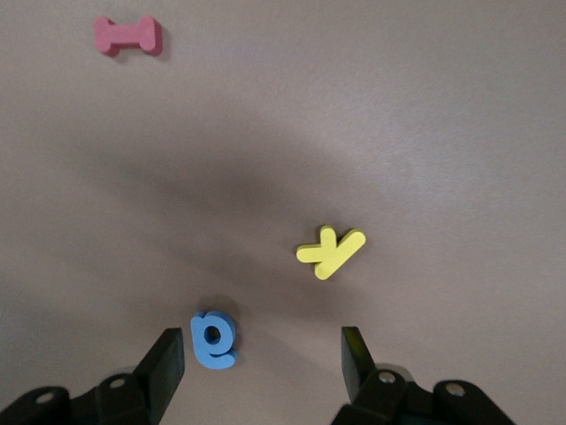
lateral correction for the small blue letter at (214, 337): left
approach-axis distance from fingertips to the small blue letter at (214, 337): 0.03 meters
